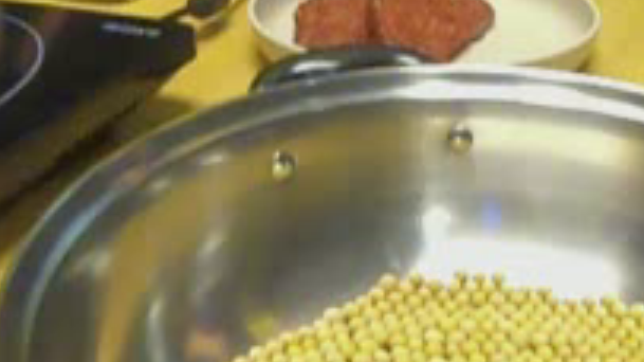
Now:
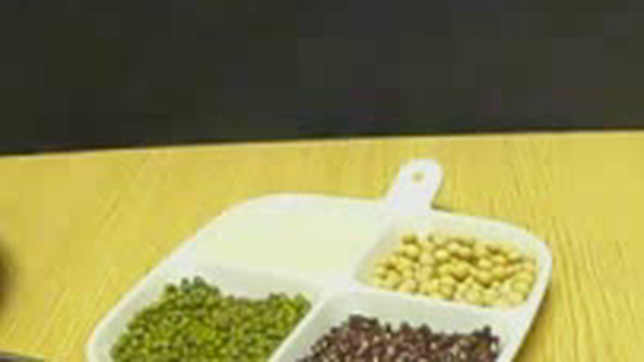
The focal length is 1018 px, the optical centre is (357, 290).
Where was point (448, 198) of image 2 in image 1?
out of view
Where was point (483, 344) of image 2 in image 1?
out of view
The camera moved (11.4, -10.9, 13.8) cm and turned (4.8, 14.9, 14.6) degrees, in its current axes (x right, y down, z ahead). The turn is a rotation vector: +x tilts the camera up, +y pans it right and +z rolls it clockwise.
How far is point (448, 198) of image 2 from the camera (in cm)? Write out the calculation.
Match in image 1: out of view, so can't triangulate
Estimated depth ≈ 53.3 cm
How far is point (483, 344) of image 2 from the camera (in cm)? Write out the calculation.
Match in image 1: out of view, so can't triangulate
Estimated depth ≈ 38.3 cm
